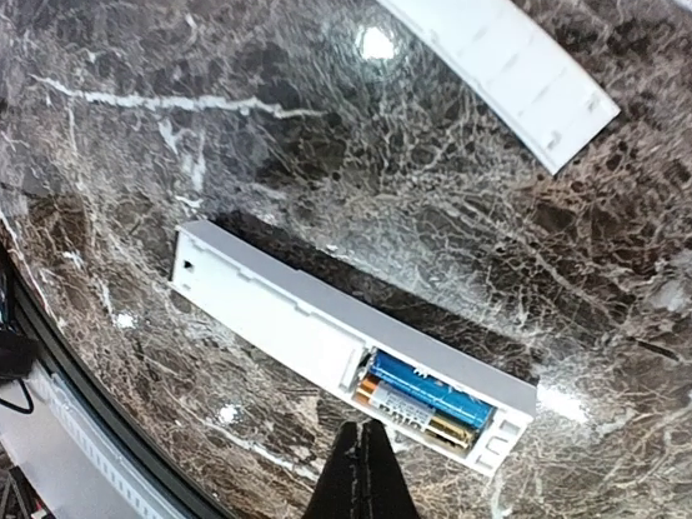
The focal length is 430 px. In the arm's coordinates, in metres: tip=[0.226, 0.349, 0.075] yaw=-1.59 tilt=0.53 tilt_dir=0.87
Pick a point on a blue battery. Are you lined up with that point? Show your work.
Blue battery: pixel (425, 388)
Spot straight below the gripper: (413, 369)
Offset right in the picture ≈ 0.005 m
Offset up in the picture ≈ -0.006 m
Picture right, in the arm's axes = (cos(yaw), sin(yaw)) = (cos(-1.59), sin(-1.59)) = (-0.019, -1.000)
Picture up, in the arm's axes = (-sin(yaw), cos(yaw)) = (1.000, -0.019)
Move = offset right × picture right + offset up × picture up = 0.005 × (-0.019, -1.000) + (-0.006) × (1.000, -0.019) = (-0.006, -0.005) m
New position = tip + move = (0.226, 0.349) + (-0.006, -0.005) = (0.220, 0.344) m
Length of the move = √((-0.006)² + (-0.005)²) = 0.008 m
Lined up (within 0.02 m)? 0.008 < 0.02, so yes
